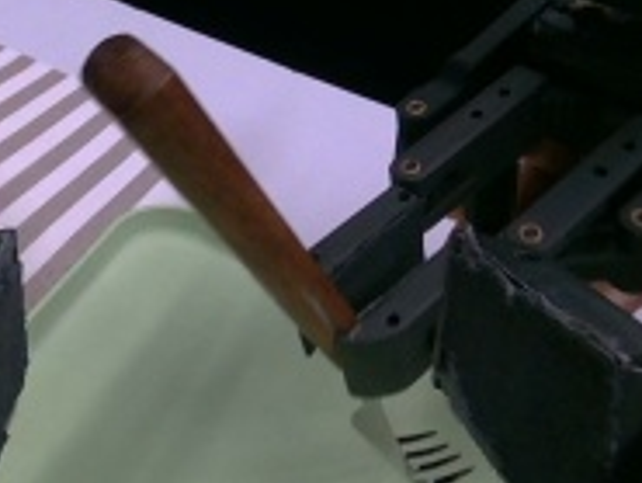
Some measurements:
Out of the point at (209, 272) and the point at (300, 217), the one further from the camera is the point at (300, 217).
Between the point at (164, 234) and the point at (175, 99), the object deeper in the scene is the point at (164, 234).
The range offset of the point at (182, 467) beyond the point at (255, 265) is 10.6 centimetres.
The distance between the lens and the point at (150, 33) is 49.9 centimetres.
